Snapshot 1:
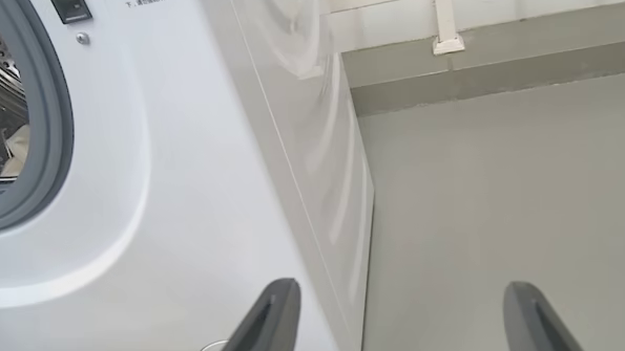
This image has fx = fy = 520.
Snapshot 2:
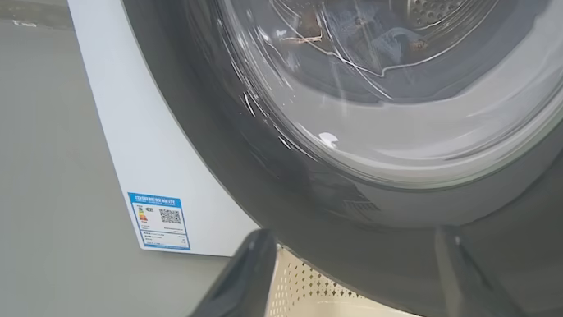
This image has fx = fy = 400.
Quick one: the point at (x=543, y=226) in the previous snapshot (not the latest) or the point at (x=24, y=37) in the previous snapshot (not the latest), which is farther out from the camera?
point at (x=543, y=226) in the previous snapshot (not the latest)
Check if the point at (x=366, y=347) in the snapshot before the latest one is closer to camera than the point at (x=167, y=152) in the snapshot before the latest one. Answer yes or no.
no
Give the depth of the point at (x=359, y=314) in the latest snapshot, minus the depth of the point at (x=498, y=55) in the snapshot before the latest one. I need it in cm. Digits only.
-47.8
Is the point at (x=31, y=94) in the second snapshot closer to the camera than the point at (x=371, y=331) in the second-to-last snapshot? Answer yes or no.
no
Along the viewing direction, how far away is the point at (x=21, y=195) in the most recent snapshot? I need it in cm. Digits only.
73.8
